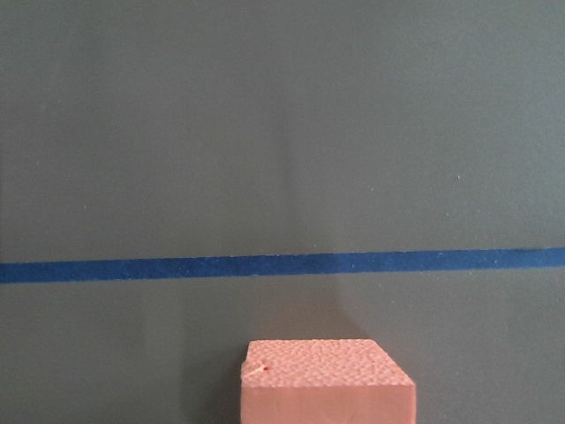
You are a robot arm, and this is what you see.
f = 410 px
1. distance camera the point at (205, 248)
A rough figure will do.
From the viewpoint of this photo, the point at (205, 248) is 8 inches away.
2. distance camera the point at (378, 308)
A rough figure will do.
From the viewpoint of this photo, the point at (378, 308) is 8 inches away.
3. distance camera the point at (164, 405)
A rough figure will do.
From the viewpoint of this photo, the point at (164, 405) is 8 inches away.
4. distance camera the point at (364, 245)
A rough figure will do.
From the viewpoint of this photo, the point at (364, 245) is 8 inches away.
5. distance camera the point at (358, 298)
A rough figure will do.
From the viewpoint of this photo, the point at (358, 298) is 8 inches away.
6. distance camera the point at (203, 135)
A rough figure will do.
From the viewpoint of this photo, the point at (203, 135) is 8 inches away.
